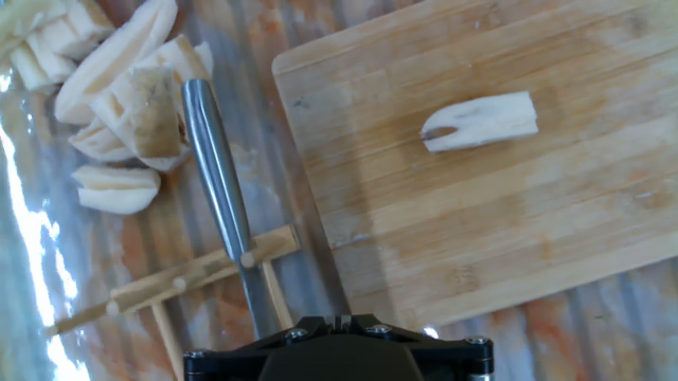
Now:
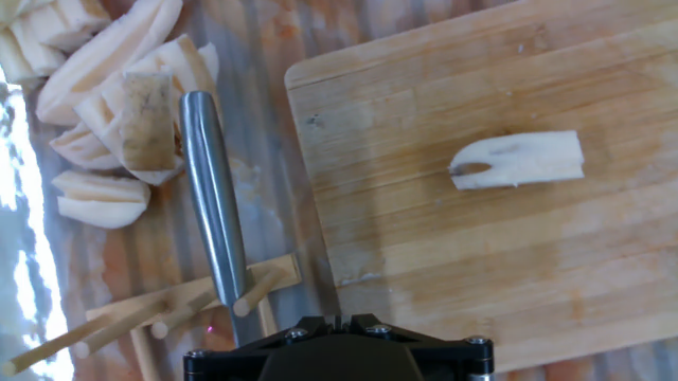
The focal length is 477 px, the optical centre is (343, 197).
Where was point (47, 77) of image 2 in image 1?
[61, 84]
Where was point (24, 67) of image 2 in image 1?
[41, 75]
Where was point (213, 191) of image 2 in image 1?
[216, 162]
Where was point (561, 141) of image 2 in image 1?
[516, 101]
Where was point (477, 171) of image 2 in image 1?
[445, 134]
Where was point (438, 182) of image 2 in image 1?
[413, 149]
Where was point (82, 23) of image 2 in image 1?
[89, 33]
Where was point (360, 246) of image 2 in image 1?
[349, 210]
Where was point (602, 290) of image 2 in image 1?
[565, 232]
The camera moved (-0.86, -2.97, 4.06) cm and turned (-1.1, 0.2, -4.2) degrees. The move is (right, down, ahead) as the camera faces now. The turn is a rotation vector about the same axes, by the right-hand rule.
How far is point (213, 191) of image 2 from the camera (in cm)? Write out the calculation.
Match in image 1: (216, 162)
Lens distortion: small
Without the rotation = (216, 162) rotated by (1.1, -0.2, 4.2) degrees = (217, 143)
Shift in y = 143 - 191 = -48 px
Pixels from centre = 143 - 197 = -54 px
Depth = (focal length * move down - pixels from centre * move ahead) / shift = (477 * (-2.97) - (-54) * 4.06) / (-48) = (-1416.69 - (-219.24)) / (-48) = -1197.45 / (-48) = 24.9 cm
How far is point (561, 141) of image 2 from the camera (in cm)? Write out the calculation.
Match in image 1: (516, 101)
Lens distortion: small
Without the rotation = (516, 101) rotated by (1.1, -0.2, 4.2) degrees = (522, 104)
Shift in x = 522 - 561 = -39 px
Pixels from centre = 522 - 343 = 179 px
Depth = (focal length * move right - pixels from centre * move ahead) / shift = (477 * (-0.86) - 179 * 4.06) / (-39) = (-410.22 - 726.74) / (-39) = -1136.96 / (-39) = 29.2 cm
